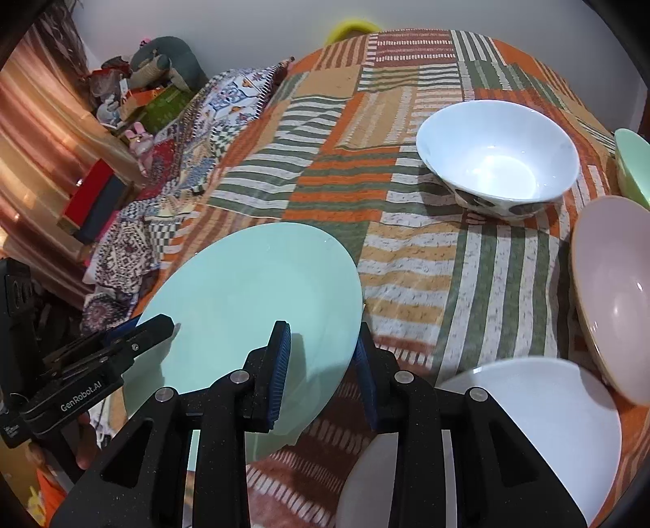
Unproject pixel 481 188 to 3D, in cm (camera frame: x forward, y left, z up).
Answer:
(17.4, -14.0, 7.0)

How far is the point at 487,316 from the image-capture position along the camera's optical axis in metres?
0.132

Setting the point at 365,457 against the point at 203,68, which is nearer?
the point at 365,457

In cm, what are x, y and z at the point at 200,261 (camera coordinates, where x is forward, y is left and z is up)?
(18.7, 9.5, 0.7)

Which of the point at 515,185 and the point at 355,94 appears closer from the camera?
the point at 515,185

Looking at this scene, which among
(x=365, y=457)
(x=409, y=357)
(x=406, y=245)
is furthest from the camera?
(x=406, y=245)

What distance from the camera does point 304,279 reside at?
149 mm

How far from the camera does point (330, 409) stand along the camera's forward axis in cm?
16.4

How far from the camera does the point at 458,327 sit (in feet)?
0.455

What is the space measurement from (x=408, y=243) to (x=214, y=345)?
0.161 meters

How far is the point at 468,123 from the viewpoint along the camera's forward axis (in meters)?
0.177

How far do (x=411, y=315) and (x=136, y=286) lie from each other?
601 mm

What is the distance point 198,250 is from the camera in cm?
27.9

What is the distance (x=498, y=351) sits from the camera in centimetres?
11.9

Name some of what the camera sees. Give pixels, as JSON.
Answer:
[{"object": "white plate", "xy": [540, 426]}, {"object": "green bowl", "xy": [633, 170]}, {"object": "pink bowl", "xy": [613, 292]}]

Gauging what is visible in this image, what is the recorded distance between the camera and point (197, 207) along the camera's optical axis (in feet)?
1.021

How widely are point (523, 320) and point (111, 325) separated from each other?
630 mm

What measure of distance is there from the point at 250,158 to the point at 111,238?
1.698 ft
